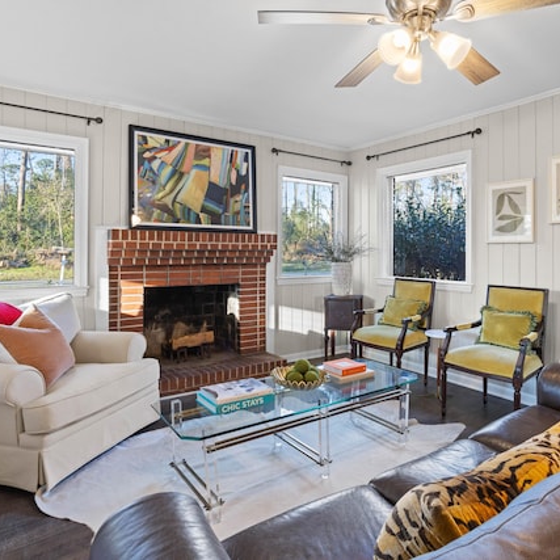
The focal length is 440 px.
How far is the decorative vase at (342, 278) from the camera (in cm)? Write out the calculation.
Edges: (341, 261), (342, 295)
Actual size ≈ 37.2 cm
Apparent size = sqrt((342 - 341)^2 + (295 - 261)^2) = 34 px
Depth = focal length * actual size / apparent size = 440 * 37.2 / 34 = 481.4 cm
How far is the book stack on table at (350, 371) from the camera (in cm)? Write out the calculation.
Edges: (326, 376), (371, 369)
Actual size ≈ 29.4 cm
Apparent size = sqrt((371 - 326)^2 + (376 - 369)^2) = 46 px
Depth = focal length * actual size / apparent size = 440 * 29.4 / 46 = 281.2 cm
